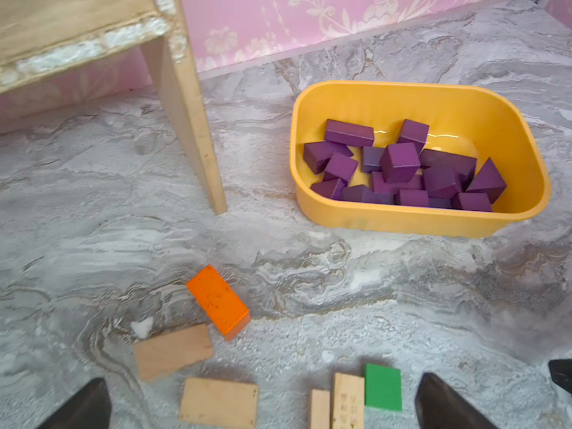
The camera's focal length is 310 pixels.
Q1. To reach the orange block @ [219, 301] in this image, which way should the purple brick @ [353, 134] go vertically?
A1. down

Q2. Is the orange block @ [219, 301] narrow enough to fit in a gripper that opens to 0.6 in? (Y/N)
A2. N

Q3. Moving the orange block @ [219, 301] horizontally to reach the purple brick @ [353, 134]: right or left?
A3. right

